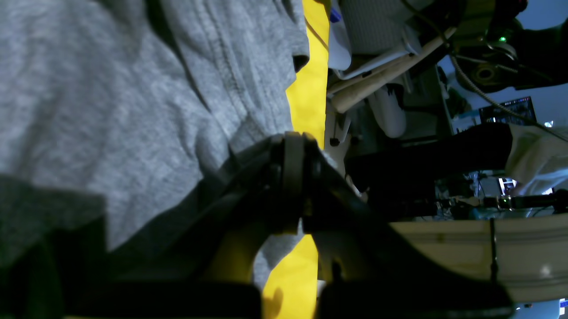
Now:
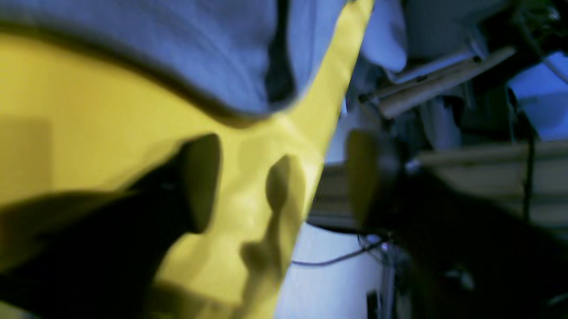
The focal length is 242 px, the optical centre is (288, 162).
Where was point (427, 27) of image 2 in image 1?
[366, 25]
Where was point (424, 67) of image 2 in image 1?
[368, 64]
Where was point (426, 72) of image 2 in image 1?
[370, 68]
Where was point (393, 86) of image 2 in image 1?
[343, 81]
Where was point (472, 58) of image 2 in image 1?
[407, 54]
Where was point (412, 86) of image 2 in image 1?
[359, 81]
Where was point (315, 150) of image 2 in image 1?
[310, 256]
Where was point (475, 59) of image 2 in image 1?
[409, 55]
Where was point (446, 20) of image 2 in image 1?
[381, 18]
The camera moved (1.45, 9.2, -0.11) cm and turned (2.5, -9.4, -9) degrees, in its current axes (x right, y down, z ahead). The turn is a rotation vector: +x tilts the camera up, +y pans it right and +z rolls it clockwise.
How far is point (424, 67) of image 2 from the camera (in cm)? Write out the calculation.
In image 1: (368, 64)
Lens distortion: small
Corrected for the turn = (368, 64) rotated by (-2.5, 9.4, 9) degrees = (428, 87)
Shift in y = 87 - 67 = 20 px
Pixels from centre = 87 - 162 = -75 px
Depth = (focal length × move down - pixels from centre × move ahead) / shift = (242 × 9.2 - (-75) × (-0.11)) / 20 = (2226.4 - 8.25) / 20 = 2218.15 / 20 = 110.9 cm
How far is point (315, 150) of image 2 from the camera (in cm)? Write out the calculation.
In image 1: (310, 256)
Lens distortion: small
Corrected for the turn = (310, 256) rotated by (-2.5, 9.4, 9) degrees = (335, 276)
Shift in y = 276 - 150 = 126 px
Pixels from centre = 276 - 162 = 114 px
Depth = (focal length × move down - pixels from centre × move ahead) / shift = (242 × 9.2 - 114 × (-0.11)) / 126 = (2226.4 - (-12.54)) / 126 = 2238.94 / 126 = 17.8 cm
